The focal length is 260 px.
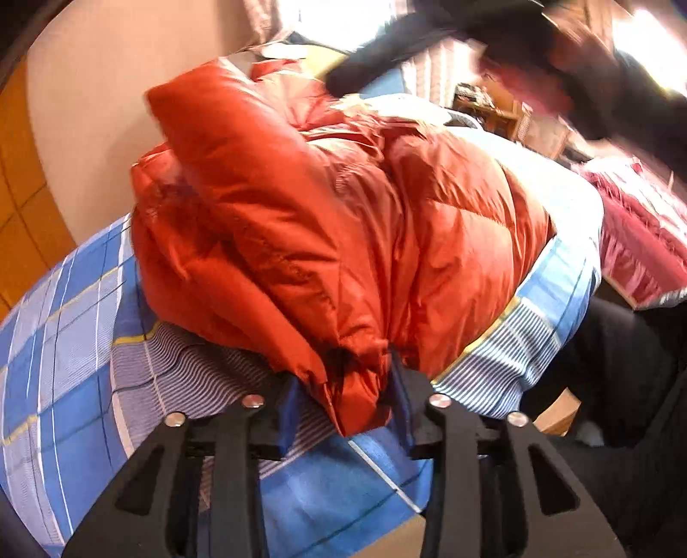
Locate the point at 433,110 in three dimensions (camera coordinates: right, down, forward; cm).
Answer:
(40.7, -80.9, 95.7)

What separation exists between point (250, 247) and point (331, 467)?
11.9 centimetres

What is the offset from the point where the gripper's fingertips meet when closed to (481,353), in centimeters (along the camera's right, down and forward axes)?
(9.7, 1.1, 3.2)

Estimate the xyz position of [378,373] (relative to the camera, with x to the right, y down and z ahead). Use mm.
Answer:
(14, 33, 99)

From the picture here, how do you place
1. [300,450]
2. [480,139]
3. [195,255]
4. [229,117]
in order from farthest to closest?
1. [480,139]
2. [300,450]
3. [195,255]
4. [229,117]

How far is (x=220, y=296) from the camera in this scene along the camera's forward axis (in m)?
0.096

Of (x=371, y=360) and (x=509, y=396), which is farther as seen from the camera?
(x=509, y=396)

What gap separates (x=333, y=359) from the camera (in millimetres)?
100

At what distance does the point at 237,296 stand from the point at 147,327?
0.548 feet

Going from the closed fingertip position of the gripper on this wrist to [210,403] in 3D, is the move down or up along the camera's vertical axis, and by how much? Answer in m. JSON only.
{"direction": "down", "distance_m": 0.039}

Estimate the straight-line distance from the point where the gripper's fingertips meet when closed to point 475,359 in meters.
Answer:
0.096

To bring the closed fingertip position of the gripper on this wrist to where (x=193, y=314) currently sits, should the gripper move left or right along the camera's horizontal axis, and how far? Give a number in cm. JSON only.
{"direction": "left", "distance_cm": 7.8}

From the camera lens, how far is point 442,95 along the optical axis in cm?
138.8

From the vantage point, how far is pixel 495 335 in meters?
0.172

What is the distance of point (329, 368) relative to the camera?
0.100 m

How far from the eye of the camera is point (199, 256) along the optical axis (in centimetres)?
9.9

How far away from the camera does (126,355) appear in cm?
16.5

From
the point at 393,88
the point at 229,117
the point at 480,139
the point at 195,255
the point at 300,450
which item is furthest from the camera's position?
the point at 393,88

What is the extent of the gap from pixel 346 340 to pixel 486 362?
0.395 ft

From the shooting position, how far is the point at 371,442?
12.8 centimetres

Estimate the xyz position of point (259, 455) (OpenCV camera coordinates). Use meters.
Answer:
(-0.025, 0.049, 0.064)

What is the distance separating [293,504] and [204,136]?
175 millimetres

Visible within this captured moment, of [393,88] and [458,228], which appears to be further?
[393,88]

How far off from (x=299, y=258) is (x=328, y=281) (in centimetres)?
1.3

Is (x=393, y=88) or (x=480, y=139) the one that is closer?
(x=480, y=139)

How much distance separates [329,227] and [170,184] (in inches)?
3.47

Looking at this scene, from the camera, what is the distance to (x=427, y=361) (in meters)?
0.109
